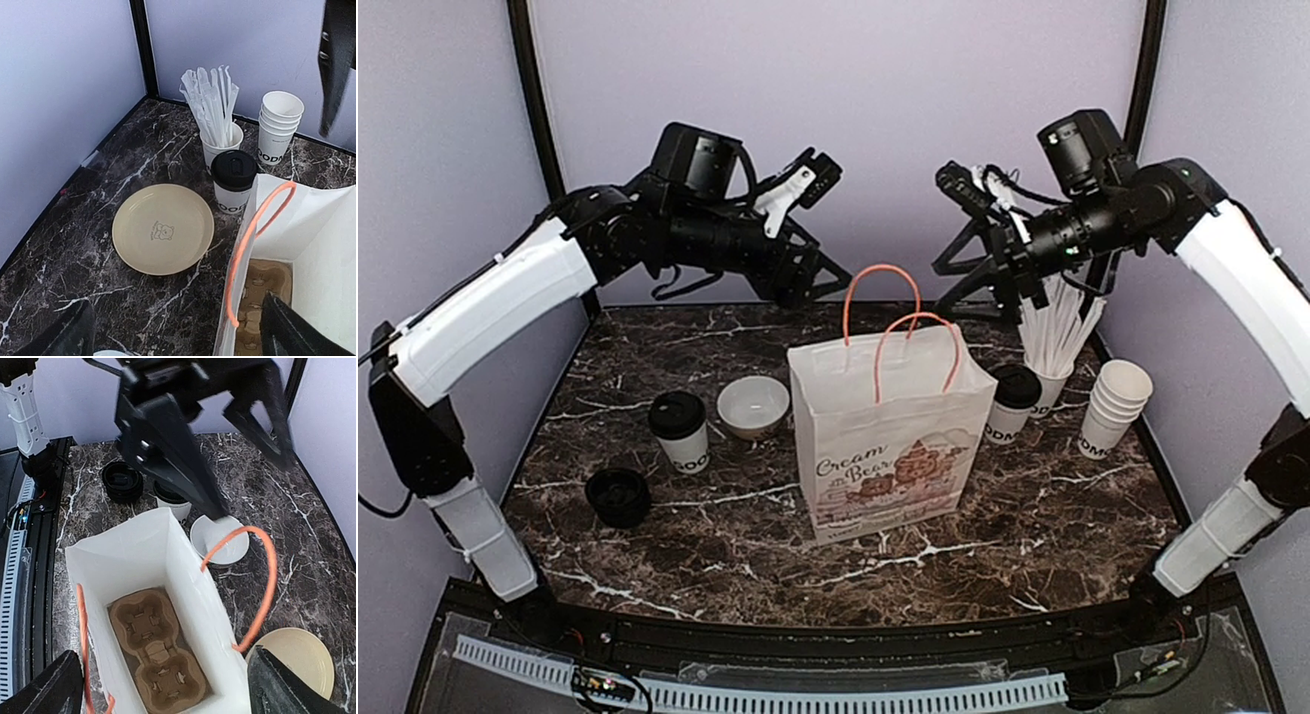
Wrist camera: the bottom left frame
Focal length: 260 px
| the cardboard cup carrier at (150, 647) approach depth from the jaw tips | 22.1 cm |
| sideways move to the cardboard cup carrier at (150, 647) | 2.5 cm to the left |
